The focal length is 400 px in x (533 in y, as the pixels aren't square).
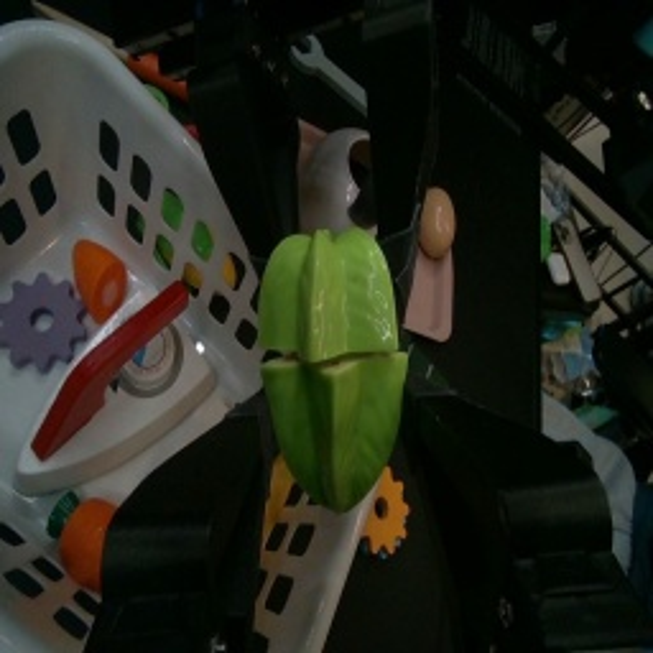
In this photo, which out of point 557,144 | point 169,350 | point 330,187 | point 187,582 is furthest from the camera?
point 557,144

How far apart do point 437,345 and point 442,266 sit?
0.07 meters

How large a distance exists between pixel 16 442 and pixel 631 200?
73.0 cm

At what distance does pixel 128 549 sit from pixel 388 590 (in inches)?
11.77

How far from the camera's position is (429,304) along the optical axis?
0.42 m

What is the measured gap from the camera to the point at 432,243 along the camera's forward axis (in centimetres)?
42.3

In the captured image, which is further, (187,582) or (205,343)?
(205,343)

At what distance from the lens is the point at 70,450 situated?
0.23 m

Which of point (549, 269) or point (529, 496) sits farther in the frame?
point (549, 269)

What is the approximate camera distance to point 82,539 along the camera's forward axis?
8.46 inches

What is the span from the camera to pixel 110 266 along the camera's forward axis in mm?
279

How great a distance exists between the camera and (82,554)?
21.4cm

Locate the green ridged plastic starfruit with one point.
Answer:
(332,358)

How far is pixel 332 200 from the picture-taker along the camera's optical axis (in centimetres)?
34.4

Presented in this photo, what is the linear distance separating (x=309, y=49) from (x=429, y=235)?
212mm

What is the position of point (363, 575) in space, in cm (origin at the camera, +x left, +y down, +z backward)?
(-2.9, 14.8, -31.9)

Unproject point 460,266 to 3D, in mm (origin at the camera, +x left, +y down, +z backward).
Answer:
(-153, -54, -460)

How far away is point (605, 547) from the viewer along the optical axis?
72mm
